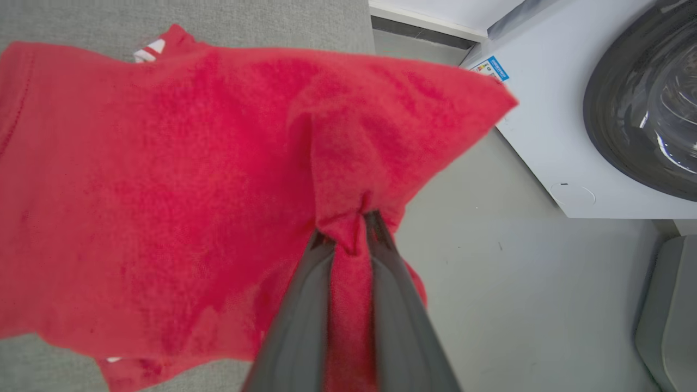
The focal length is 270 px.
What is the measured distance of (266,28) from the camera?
18.9 cm

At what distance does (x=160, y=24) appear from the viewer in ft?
0.52

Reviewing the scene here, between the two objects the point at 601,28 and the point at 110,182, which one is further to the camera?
the point at 601,28

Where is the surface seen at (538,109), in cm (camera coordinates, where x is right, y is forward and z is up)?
(48.5, 66.9, 21.0)

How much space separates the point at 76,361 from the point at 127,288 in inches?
2.17

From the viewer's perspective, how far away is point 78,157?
0.394ft

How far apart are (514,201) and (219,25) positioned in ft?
2.49

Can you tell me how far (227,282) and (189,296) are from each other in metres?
0.02

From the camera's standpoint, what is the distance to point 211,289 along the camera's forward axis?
0.13m

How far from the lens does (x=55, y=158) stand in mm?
116

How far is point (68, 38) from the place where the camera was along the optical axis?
13.7cm

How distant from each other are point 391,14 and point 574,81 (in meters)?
0.44

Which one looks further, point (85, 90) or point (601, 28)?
point (601, 28)

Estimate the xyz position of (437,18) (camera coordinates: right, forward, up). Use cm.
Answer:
(21.1, 62.3, 40.9)

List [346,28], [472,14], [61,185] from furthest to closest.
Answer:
1. [472,14]
2. [346,28]
3. [61,185]

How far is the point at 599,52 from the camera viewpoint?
50.8cm

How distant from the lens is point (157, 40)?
5.83 inches

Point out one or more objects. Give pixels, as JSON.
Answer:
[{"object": "white washing machine", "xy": [626, 109]}]
